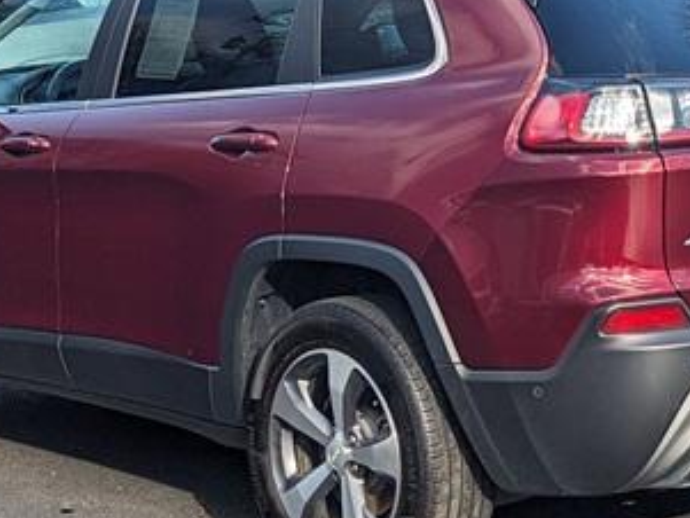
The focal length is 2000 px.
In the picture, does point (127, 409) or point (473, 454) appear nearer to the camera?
point (473, 454)

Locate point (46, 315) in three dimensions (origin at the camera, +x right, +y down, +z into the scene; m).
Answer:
(-0.93, 0.17, 6.26)

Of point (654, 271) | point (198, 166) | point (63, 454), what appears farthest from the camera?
point (63, 454)

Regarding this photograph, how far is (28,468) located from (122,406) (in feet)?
2.96

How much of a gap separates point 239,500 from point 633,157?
2.22 metres

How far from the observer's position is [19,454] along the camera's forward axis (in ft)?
23.1

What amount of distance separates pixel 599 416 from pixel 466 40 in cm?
102

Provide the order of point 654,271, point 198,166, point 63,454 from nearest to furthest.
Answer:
point 654,271 → point 198,166 → point 63,454

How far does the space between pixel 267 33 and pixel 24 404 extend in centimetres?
268

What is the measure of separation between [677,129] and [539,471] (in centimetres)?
89

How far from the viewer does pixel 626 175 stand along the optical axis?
4.63m

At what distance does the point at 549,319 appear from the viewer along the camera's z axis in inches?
186

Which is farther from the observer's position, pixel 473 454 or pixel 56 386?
pixel 56 386

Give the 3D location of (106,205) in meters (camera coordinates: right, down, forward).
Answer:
(-0.71, -0.16, 5.95)

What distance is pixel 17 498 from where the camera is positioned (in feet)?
21.3

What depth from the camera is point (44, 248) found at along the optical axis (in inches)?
245

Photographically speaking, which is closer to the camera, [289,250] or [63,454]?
[289,250]

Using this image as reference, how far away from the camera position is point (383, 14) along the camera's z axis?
17.5 feet

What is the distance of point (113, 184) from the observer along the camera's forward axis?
5.91 metres

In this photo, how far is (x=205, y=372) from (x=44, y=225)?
2.81ft

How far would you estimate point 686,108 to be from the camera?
4.71 metres

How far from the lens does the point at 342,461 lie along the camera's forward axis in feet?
17.4

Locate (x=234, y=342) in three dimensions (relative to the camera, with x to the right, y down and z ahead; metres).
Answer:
(-0.30, 0.23, 5.56)
